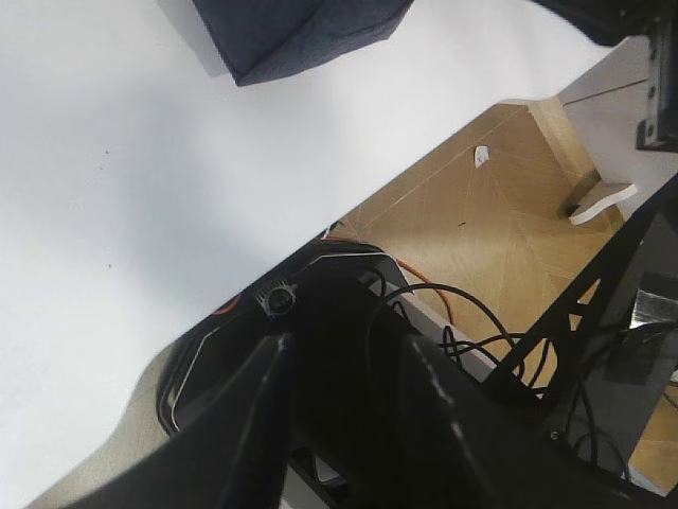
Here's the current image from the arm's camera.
<question>Depth check: is pixel (225, 420) in front of pixel (522, 258) from the camera's point of view?</question>
<answer>Yes</answer>
<question>What distance is pixel (545, 144) from the camera at (inches)?</question>
<answer>54.2 inches</answer>
<question>Estimate how far from the lens pixel (529, 45) is. Answer in inches.</question>
<answer>15.9 inches</answer>
<question>How far from the camera would you say pixel (409, 121) is (inches)?</question>
<answer>14.5 inches</answer>
